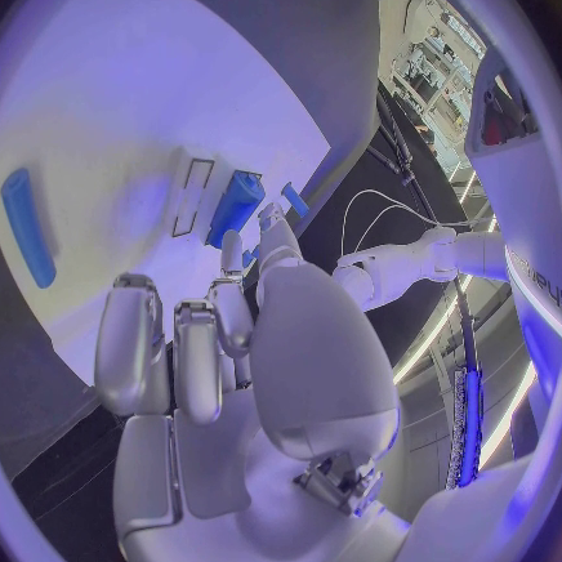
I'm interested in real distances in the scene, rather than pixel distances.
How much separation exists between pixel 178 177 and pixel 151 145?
0.028 meters

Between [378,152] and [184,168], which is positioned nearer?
[184,168]

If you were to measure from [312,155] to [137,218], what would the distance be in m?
0.248

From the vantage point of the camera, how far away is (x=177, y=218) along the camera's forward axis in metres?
0.108

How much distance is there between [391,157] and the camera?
0.578 m

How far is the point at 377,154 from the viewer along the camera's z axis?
0.578 metres

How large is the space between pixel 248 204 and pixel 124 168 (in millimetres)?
88

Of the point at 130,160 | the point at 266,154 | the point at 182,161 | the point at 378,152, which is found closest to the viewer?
the point at 130,160

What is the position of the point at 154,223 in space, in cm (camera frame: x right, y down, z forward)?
(-9.1, -3.4, 10.2)

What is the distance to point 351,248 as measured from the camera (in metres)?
0.749

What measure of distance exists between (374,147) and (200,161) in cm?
75.6

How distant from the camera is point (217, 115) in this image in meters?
0.086

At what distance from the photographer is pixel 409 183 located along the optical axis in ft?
1.831

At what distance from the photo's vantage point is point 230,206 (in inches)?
5.05

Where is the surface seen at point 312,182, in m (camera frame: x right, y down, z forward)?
(0.069, -0.168, 0.348)

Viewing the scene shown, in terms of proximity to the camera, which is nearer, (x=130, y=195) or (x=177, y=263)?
(x=130, y=195)

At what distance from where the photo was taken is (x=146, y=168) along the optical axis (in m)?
0.071
